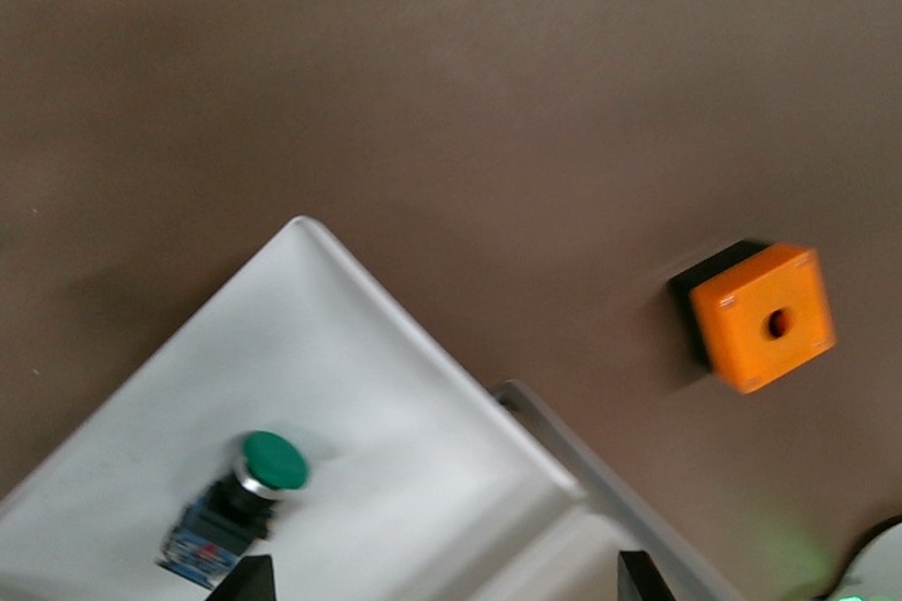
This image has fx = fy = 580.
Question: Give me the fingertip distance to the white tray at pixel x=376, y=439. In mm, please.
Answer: 176

